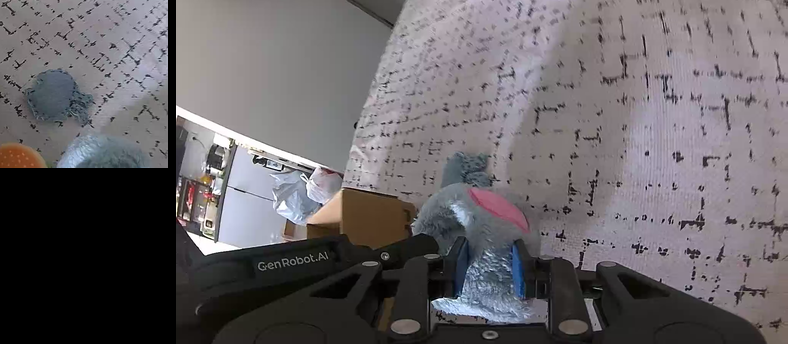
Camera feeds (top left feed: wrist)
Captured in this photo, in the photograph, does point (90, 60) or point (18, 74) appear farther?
point (90, 60)

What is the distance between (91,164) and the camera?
0.471ft

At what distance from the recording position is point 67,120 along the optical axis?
9.69 inches

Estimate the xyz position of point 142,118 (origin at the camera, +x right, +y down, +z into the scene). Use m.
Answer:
(0.069, 0.040, 0.275)

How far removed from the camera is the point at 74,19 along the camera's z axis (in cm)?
30.5

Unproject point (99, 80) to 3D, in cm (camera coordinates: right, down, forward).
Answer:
(1.8, -0.4, 28.1)

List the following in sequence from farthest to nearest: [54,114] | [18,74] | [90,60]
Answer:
[90,60], [18,74], [54,114]

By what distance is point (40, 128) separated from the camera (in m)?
0.235

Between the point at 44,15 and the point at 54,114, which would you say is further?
the point at 44,15

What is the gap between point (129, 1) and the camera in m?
0.365

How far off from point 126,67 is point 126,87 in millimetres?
29

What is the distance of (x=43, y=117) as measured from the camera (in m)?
0.230

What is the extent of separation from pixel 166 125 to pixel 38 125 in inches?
6.13

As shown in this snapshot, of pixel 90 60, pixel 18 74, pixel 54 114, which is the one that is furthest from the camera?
pixel 90 60

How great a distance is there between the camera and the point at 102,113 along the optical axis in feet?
0.854

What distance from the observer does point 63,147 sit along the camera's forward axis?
0.233 metres

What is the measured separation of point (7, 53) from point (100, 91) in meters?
0.114

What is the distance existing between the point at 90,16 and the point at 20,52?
11.2 cm

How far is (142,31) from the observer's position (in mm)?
344

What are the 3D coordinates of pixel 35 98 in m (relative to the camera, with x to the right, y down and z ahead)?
(-0.049, 0.014, 0.237)

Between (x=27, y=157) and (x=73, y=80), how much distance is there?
97 millimetres

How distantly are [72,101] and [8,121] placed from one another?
0.223 ft

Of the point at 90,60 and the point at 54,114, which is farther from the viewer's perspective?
the point at 90,60
